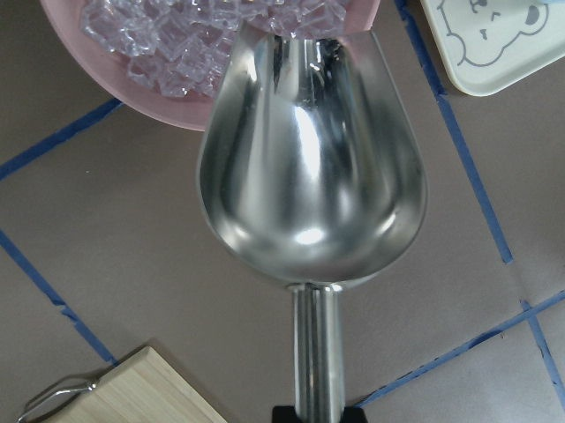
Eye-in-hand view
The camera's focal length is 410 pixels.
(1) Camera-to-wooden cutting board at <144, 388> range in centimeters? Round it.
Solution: 41 centimeters
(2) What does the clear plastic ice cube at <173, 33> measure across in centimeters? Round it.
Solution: 3 centimeters
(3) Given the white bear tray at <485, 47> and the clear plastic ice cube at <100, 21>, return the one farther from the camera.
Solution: the white bear tray
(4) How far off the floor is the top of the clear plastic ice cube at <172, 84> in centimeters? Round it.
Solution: 6 centimeters
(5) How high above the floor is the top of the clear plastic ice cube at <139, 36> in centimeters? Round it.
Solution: 6 centimeters
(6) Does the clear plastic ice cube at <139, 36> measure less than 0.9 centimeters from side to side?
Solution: no
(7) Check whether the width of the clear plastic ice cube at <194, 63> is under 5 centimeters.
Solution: yes
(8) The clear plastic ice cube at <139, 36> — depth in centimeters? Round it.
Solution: 27 centimeters
